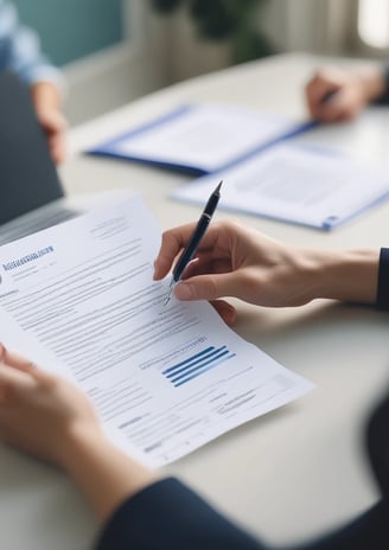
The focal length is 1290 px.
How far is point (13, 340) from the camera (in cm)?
110.8
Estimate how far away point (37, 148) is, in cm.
140.8
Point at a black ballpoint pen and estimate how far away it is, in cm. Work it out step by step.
Pixel: (196, 237)
Endpoints: (165, 302), (222, 180)
Size in the image = sqrt((222 - 165)^2 + (302 - 180)^2) = 135 px
True size: about 12.5 cm
Depth = focal length * true size / size in the image = 1290 * 12.5 / 135 = 119.4 cm
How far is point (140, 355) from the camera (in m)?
1.123
